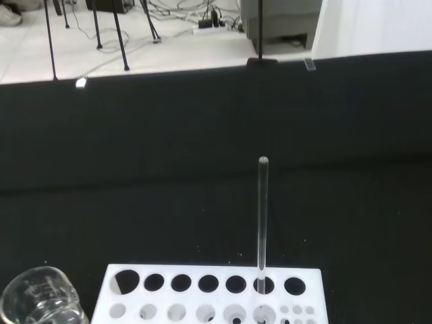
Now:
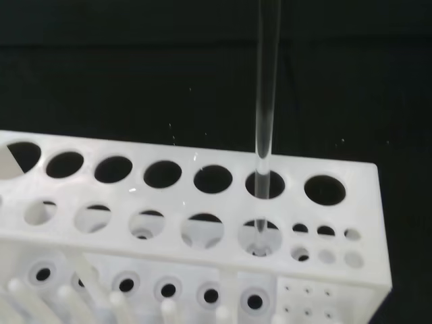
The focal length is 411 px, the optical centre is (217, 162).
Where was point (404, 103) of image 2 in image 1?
[341, 210]
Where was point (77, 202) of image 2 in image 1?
[166, 304]
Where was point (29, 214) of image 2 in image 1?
[142, 314]
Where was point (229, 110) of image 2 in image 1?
[231, 222]
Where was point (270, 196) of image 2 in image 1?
[266, 292]
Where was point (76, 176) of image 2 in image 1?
[162, 289]
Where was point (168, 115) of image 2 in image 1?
[191, 229]
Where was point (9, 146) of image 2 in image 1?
[118, 273]
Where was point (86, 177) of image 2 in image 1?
[168, 289]
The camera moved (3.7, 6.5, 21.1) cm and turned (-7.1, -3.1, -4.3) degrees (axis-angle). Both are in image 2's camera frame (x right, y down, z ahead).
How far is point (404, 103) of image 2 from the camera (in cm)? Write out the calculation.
In image 1: (341, 210)
Lens distortion: small
Corrected for the turn = (341, 210) rotated by (7.1, 3.1, 4.3) degrees = (362, 169)
Parallax in y = 169 - 103 = 66 px
Pixels from centre = 169 - 162 = 7 px
Depth = (focal length * move down - pixels from centre * move ahead) / parallax = (411 * 6.5 - 7 * 21.1) / 66 = (2671.5 - 147.7) / 66 = 2523.8 / 66 = 38.2 cm
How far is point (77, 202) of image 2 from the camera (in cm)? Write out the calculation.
In image 1: (166, 304)
Lens distortion: small
Corrected for the turn = (166, 304) rotated by (7.1, 3.1, 4.3) degrees = (182, 245)
Parallax in x = 182 - 77 = 105 px
Pixels from centre = 182 - 217 = -35 px
Depth = (focal length * move right - pixels from centre * move ahead) / parallax = (411 * 3.7 - (-35) * 21.1) / 105 = (1520.7 - (-738.5)) / 105 = 2259.2 / 105 = 21.5 cm
